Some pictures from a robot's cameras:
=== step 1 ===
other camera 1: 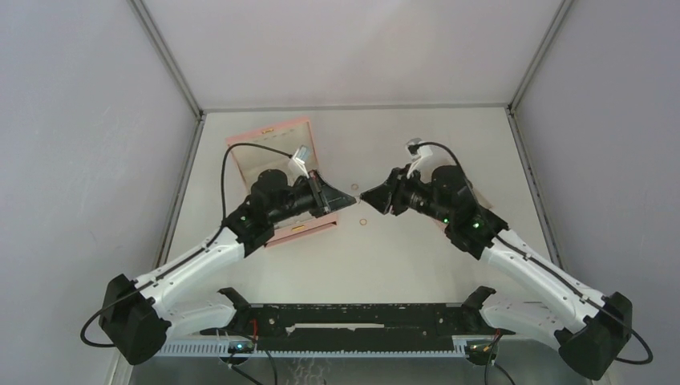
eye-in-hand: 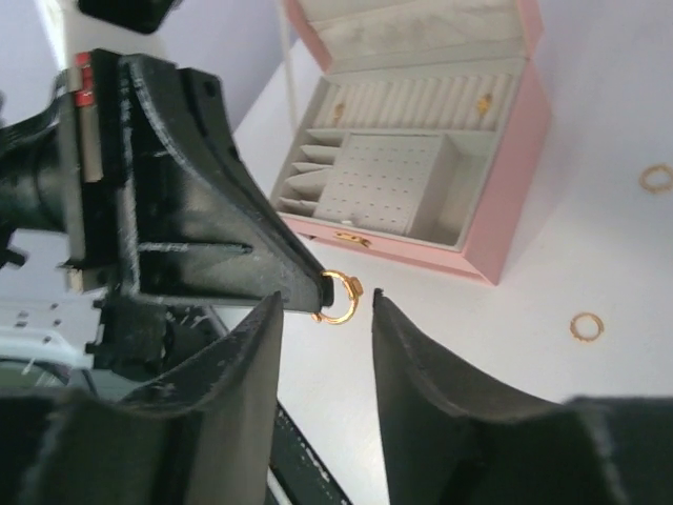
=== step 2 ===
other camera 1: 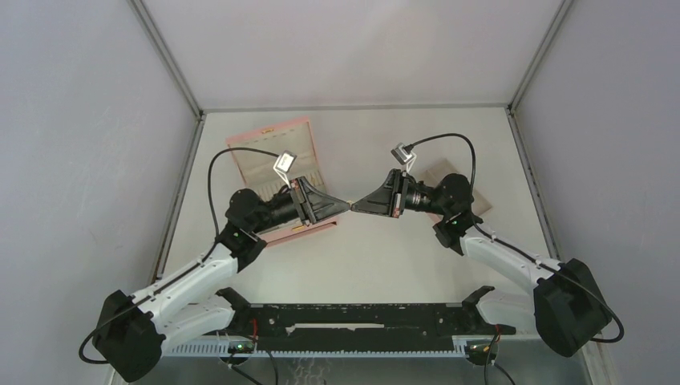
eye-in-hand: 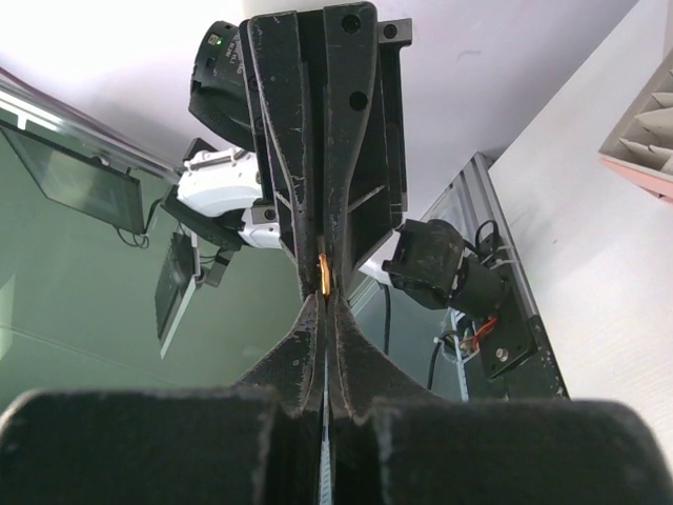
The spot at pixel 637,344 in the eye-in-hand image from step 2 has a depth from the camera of 37cm.
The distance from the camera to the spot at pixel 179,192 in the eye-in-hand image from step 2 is 51cm.
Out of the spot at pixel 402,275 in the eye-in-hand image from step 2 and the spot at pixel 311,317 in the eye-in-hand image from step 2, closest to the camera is the spot at pixel 311,317 in the eye-in-hand image from step 2.
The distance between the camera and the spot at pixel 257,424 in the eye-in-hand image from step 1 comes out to 9cm.
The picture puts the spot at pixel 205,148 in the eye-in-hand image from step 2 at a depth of 53cm.
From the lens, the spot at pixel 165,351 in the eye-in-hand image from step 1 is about 51cm away.
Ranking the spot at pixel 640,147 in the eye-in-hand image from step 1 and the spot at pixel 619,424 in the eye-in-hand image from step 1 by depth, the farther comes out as the spot at pixel 640,147 in the eye-in-hand image from step 1.
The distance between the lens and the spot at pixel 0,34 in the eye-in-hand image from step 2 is 68cm.
